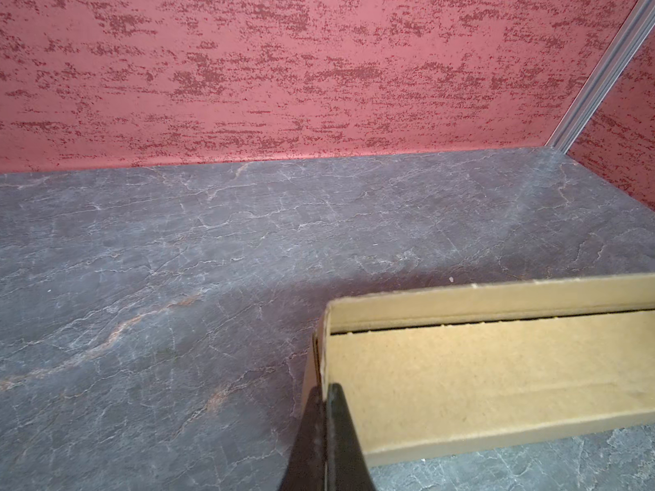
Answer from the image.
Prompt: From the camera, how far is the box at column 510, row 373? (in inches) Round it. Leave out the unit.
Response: 5

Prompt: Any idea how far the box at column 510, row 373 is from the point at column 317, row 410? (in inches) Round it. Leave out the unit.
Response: 3

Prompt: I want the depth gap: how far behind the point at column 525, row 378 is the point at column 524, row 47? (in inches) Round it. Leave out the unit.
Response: 15

